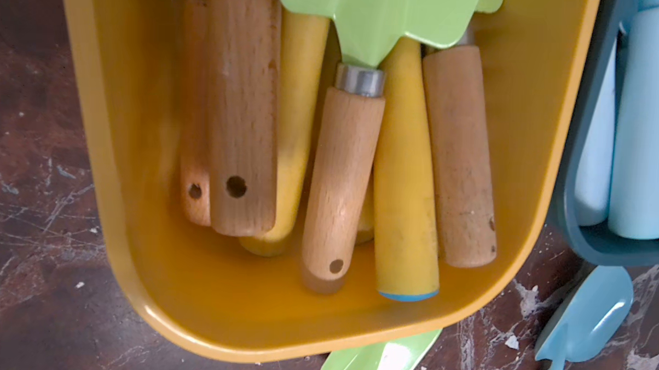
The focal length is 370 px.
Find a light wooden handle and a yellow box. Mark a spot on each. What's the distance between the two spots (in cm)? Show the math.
Light wooden handle: at (452, 68), depth ≈ 13.9 cm
Yellow box: at (230, 303), depth ≈ 14.3 cm
Difference across the image ≈ 12.0 cm
Depth difference = 14.3 − 13.9 = 0.4 cm
Distance = √(difference across the image² + depth difference²) = √(12.0² + 0.4²) = 12.0 cm
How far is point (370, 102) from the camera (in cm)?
12.7
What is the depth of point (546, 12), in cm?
14.5
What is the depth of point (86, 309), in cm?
17.2
